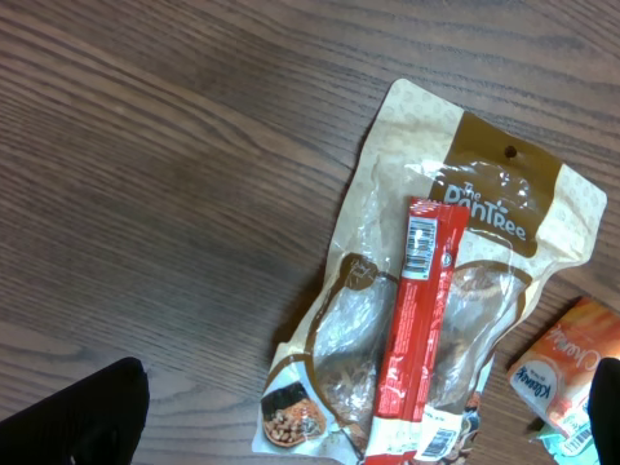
Before approaching the beige-and-brown Pantree snack bag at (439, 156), how far must I move horizontally and vertically to be lined up in centimeters?

Move 4.3 centimetres right and 0.8 centimetres up to align with the beige-and-brown Pantree snack bag.

So is the red stick pack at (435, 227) left of the fingers, or right of them?

The red stick pack? right.

From the fingertips, how far forward (along the gripper axis) is the beige-and-brown Pantree snack bag in centimeters?

15.5 centimetres more.

Find the distance between the red stick pack and the camera. I need it in centimeters.

22.1 centimetres.

